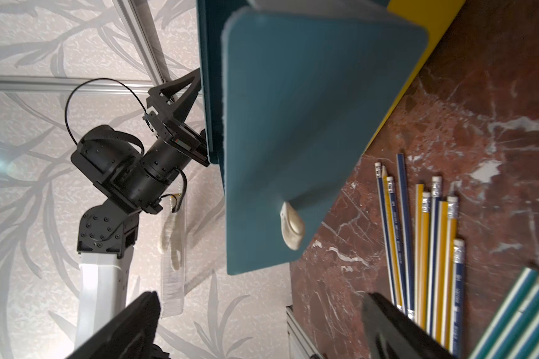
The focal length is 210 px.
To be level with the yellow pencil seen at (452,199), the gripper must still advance 10.8 centimetres.
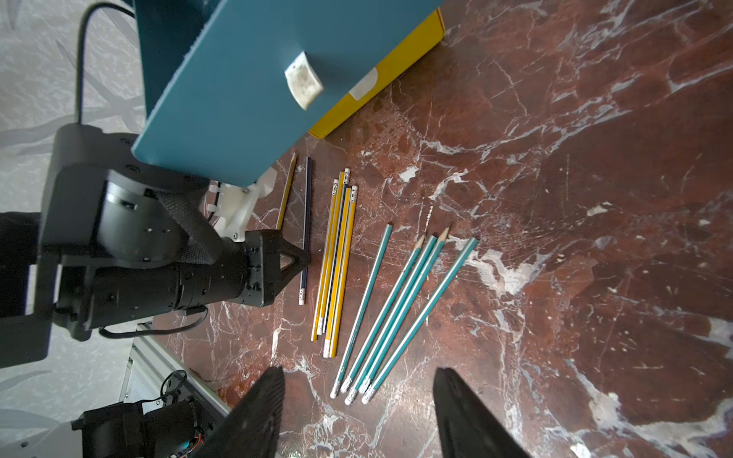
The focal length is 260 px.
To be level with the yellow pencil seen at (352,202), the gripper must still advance 22.9 centimetres.
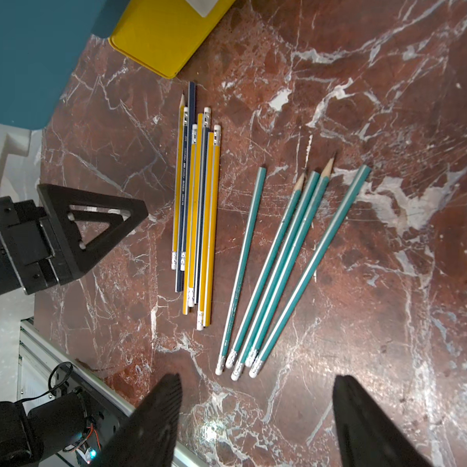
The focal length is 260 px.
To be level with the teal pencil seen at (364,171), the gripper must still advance 12.1 centimetres.
